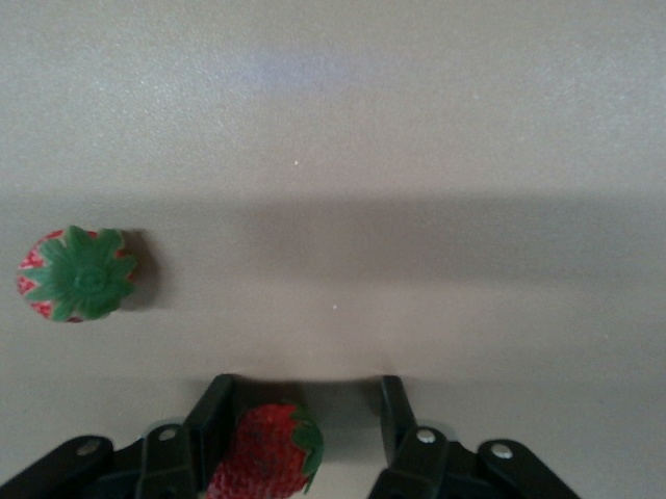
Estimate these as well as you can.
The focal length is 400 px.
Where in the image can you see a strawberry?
<265, 457>
